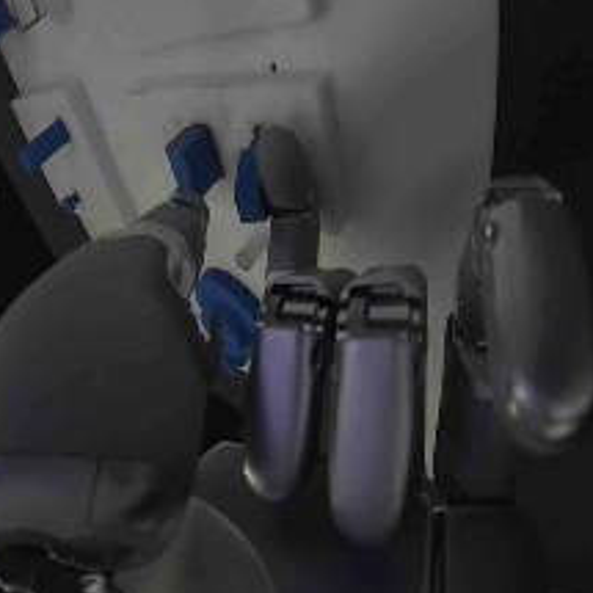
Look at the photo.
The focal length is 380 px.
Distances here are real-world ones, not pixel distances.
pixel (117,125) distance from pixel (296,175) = 14 cm
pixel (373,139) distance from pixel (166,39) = 9 cm
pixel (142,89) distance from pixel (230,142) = 6 cm
